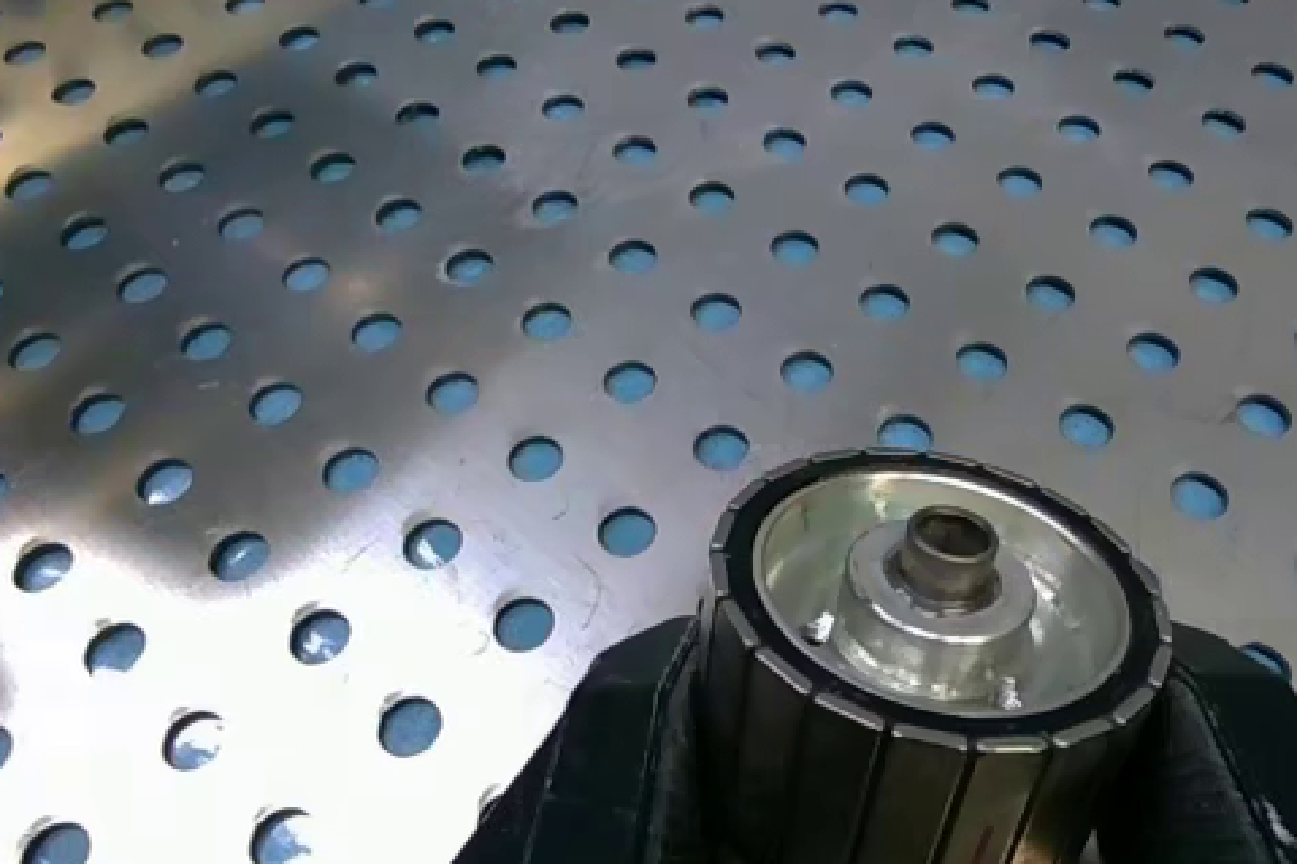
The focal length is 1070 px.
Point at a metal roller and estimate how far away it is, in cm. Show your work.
Pixel: (935, 645)
Edges: (704, 670), (1144, 710)
Size in the image = √((1144 − 704)² + (710 − 670)²) = 442 px
Physical size ≈ 3.3 cm
Distance from the camera = focal length × physical size ÷ size in the image = 1070 × 3.3 ÷ 442 = 8.0 cm
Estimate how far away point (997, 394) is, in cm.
12.8
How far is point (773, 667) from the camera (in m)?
0.08
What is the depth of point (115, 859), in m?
0.10
